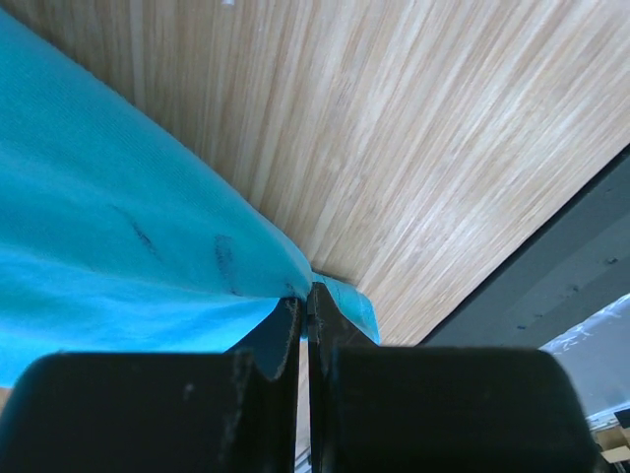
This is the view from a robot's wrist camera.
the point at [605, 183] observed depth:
0.16 m
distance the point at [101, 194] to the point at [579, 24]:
0.14 m
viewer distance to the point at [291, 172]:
0.13 m
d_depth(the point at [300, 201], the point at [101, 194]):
0.02 m
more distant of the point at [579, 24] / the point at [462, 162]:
the point at [462, 162]
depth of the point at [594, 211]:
0.17 m
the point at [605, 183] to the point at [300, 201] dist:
0.13 m
